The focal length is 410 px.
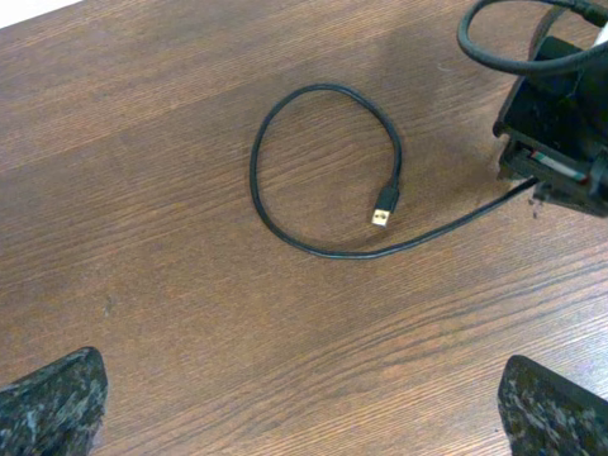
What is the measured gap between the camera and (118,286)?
1.089ft

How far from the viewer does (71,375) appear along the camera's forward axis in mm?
80

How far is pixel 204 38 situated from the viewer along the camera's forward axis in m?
0.381

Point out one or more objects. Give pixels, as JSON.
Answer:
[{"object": "thin black cable", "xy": [255, 190]}]

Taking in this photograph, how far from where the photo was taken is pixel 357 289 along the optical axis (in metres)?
0.320

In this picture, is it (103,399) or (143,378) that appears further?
(143,378)

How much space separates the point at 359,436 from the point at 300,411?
0.046 metres

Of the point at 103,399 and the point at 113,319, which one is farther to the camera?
the point at 113,319

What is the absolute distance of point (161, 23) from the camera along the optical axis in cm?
38.7

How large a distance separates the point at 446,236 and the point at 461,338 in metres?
0.079

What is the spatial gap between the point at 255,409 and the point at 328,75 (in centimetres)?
28.3

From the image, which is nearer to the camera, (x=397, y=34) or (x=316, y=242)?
(x=316, y=242)

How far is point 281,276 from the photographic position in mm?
326

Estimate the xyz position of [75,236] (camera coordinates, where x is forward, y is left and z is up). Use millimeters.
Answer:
(344, 190, -7)

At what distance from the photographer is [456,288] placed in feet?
1.035

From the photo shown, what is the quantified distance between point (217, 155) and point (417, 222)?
0.579ft

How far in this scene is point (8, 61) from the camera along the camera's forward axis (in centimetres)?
38.8

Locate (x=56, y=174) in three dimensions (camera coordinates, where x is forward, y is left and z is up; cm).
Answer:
(35.8, 21.4, 4.7)
